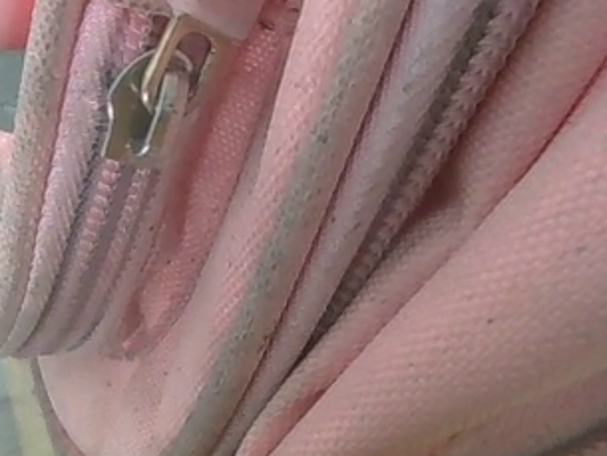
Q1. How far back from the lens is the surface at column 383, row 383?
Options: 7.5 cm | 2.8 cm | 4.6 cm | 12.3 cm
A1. 7.5 cm

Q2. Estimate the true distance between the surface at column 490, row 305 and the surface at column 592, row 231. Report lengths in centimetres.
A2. 1.1 cm

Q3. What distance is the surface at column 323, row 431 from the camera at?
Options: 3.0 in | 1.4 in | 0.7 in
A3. 3.0 in

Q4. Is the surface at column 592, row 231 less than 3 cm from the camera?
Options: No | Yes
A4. No

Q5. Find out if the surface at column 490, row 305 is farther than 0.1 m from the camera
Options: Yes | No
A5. No

